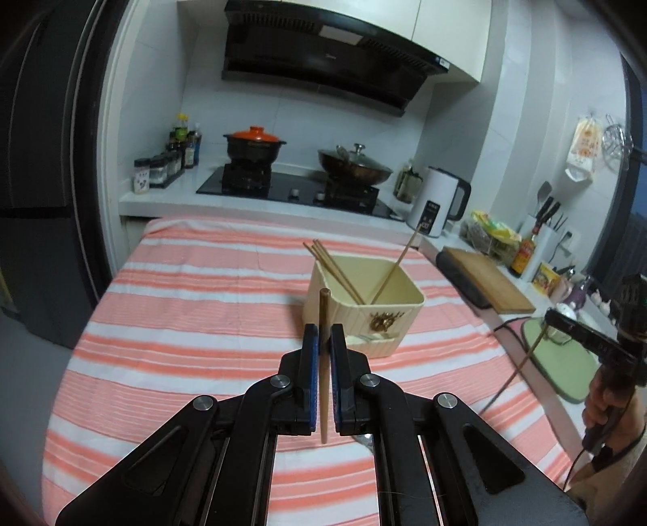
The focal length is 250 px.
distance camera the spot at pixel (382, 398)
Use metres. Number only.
0.063
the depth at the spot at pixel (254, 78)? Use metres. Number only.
0.878
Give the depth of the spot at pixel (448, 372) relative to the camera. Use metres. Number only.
0.397
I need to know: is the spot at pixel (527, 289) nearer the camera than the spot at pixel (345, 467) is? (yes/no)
no
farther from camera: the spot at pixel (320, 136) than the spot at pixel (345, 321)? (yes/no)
yes
